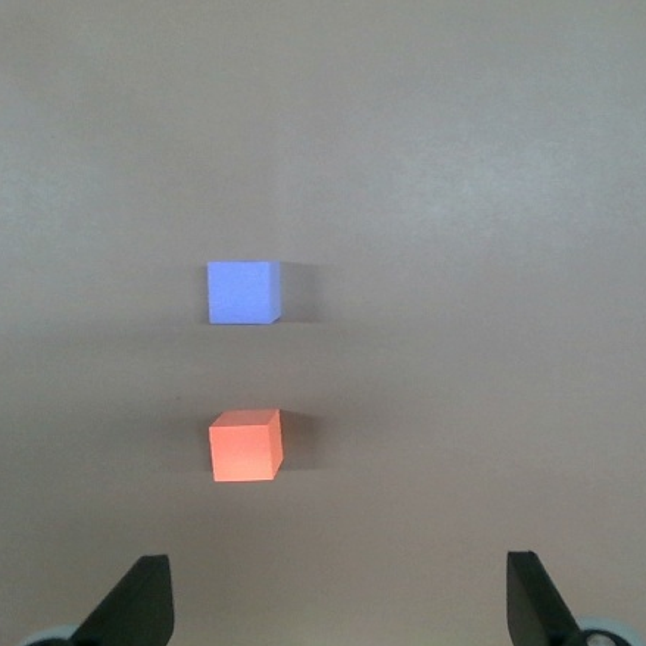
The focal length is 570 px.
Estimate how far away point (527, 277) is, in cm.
60.7
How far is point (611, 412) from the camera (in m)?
0.635
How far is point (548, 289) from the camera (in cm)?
60.9
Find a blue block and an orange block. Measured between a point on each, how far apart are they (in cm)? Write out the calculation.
Blue block: pixel (245, 290), depth ≈ 55.7 cm
Orange block: pixel (245, 434), depth ≈ 59.0 cm
Offset in the image plane ≈ 14.6 cm
Depth offset = 59.0 − 55.7 = 3.3 cm
Distance = √(offset in the image plane² + depth offset²) = √(14.6² + 3.3²) = 15.0 cm
